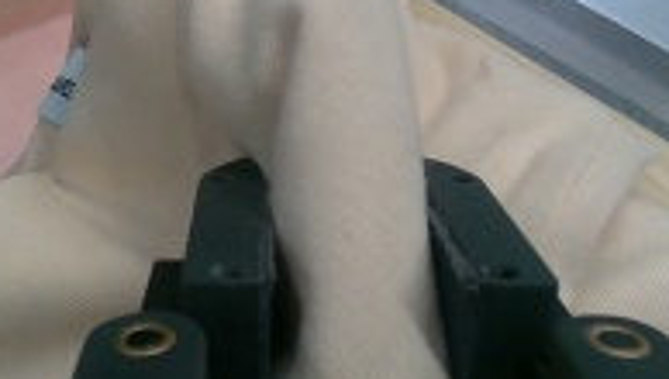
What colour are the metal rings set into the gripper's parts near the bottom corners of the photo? The metal rings are a brassy gold colour.
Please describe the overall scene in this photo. Two dark gripper jaws reach in from the bottom of the view, with a raised fold of cream fabric between them. The fabric spreads across most of the scene, and a small pale tag with dark markings is visible at the left. A pink area appears at the upper left, and a grey edge crosses the upper right.
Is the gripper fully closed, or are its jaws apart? The jaws are apart, with a fold of material between them.
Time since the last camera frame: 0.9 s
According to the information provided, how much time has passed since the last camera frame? The time since the last camera frame is 0.9 s.
Is point column 525, row 356 less than 10 centimetres from the camera? (yes/no) Yes
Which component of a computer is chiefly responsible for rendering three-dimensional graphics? The graphics processing unit (GPU).
which is nearer, point column 594, row 84 or point column 153, row 77
Tell me briefly. Point column 153, row 77, it seems.
